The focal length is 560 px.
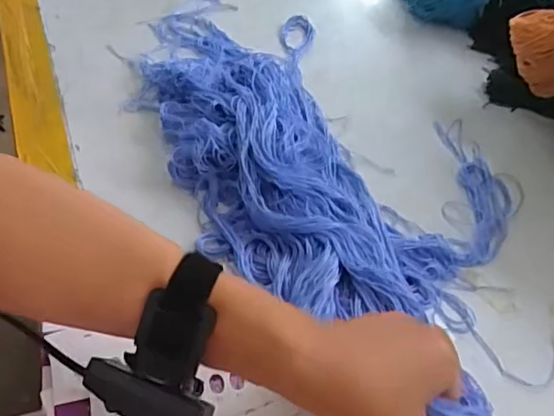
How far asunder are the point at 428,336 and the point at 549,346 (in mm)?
138

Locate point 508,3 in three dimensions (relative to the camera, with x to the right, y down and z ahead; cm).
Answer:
(24.9, -22.3, 61.8)

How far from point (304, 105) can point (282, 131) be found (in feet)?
0.288

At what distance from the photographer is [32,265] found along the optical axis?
0.283 metres

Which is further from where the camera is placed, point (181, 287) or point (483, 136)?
point (483, 136)

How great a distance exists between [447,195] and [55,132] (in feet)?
1.197

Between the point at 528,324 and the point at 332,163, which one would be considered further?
the point at 332,163

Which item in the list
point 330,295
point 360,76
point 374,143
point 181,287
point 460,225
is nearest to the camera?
point 181,287

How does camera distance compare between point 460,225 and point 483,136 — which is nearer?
point 460,225

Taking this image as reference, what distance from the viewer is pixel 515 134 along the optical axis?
55.7 cm

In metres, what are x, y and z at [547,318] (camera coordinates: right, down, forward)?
(0.195, 0.079, 0.440)

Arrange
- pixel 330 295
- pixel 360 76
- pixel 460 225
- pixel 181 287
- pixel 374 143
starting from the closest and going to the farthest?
pixel 181 287, pixel 330 295, pixel 460 225, pixel 374 143, pixel 360 76

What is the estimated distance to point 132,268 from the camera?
289mm

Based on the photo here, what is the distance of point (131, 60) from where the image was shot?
581mm

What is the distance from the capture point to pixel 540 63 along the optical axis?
548 millimetres

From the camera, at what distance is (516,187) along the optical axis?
517mm

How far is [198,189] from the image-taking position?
47.7 cm

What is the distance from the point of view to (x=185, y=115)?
0.508 meters

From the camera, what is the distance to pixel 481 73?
614mm

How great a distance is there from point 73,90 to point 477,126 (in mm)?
408

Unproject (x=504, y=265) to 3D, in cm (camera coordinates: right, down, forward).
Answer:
(17.5, 4.3, 46.1)

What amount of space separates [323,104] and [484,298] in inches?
9.44

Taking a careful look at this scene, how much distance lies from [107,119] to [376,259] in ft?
0.940
